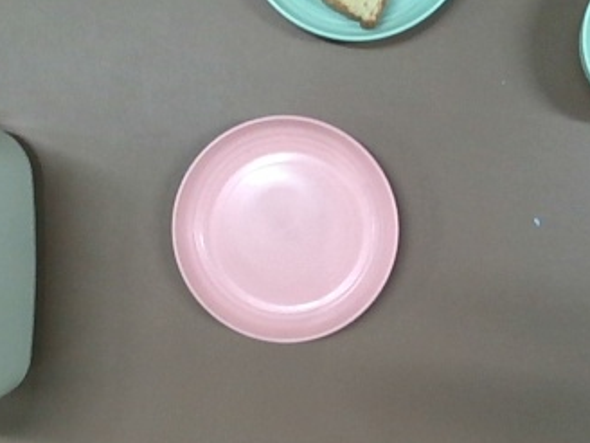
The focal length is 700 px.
Q1. Is the pink plate @ (286, 207)'s width under 30 cm?
A1. yes

Q2. How far back from the lens is the pink plate @ (286, 207)? Tell me briefly.
A2. Its depth is about 62.6 cm.

